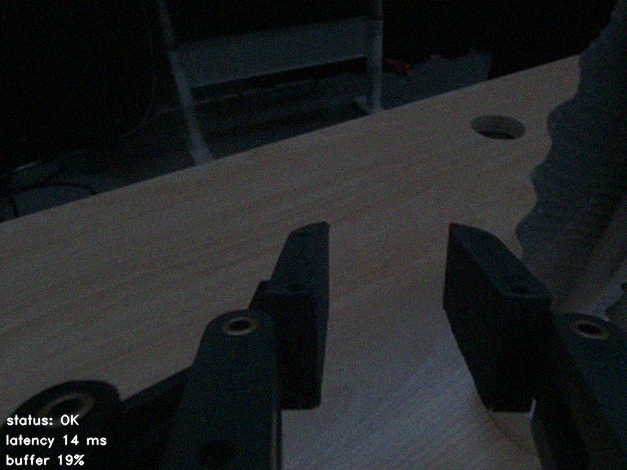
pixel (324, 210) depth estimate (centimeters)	31
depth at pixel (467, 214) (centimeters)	29
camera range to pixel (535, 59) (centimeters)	123
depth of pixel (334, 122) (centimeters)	177
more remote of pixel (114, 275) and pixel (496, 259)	pixel (114, 275)
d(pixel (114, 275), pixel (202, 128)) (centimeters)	162
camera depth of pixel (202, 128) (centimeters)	179
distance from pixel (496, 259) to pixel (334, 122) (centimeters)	176
